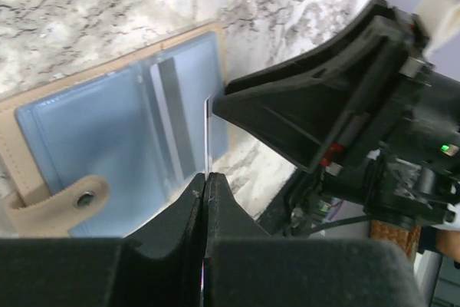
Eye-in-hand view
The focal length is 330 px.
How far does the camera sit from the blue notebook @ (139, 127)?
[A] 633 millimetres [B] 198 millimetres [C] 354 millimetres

[B]

